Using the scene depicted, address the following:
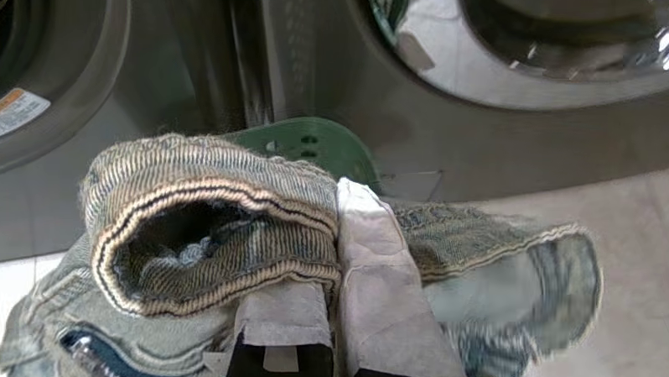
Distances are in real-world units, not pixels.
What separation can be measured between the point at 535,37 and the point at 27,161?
0.563 meters

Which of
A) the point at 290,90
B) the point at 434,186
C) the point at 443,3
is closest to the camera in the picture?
the point at 443,3

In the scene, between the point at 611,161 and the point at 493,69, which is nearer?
the point at 493,69

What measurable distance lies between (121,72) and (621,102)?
57.9cm

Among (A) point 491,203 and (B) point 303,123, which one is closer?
(B) point 303,123

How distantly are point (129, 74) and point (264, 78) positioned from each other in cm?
14.0

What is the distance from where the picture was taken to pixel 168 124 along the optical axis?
61.5cm

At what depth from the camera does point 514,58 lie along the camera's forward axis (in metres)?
0.542

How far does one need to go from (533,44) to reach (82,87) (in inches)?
17.79

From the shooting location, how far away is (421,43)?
0.503 metres

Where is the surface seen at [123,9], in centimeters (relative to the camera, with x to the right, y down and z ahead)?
(-18.7, -15.8, 46.8)

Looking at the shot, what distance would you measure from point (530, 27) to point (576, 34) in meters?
0.061

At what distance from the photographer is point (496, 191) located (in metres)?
0.898

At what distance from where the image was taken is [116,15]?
0.476 metres

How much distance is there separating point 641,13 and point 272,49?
349 mm

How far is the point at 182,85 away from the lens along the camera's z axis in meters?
0.567

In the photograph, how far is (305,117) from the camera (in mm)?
615

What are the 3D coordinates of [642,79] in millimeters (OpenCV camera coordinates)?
(316, -112, 599)

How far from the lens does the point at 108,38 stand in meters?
0.497

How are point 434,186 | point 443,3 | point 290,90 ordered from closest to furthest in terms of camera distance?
point 443,3, point 290,90, point 434,186

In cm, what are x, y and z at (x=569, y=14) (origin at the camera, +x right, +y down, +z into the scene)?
(21.3, -15.8, 52.8)

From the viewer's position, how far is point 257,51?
543 millimetres

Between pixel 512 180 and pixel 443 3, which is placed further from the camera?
pixel 512 180
